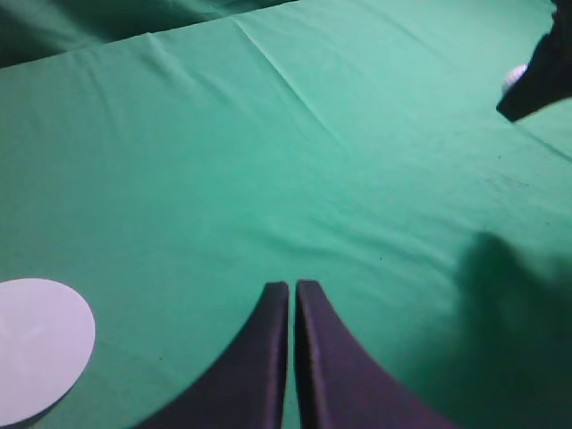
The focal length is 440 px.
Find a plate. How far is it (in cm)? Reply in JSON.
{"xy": [40, 345], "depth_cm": 34.7}
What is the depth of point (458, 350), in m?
0.359
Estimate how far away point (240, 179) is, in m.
0.471
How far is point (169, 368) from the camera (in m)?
0.343
